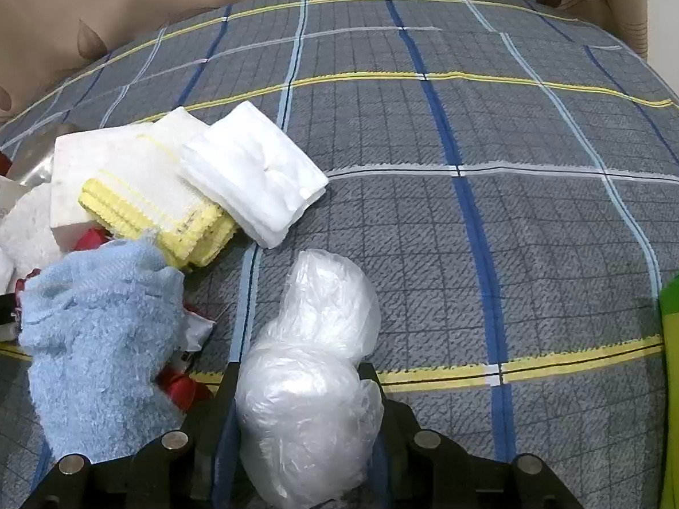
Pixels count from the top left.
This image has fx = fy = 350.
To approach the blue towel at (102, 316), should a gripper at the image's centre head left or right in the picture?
left

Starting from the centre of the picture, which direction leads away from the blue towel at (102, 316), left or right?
right

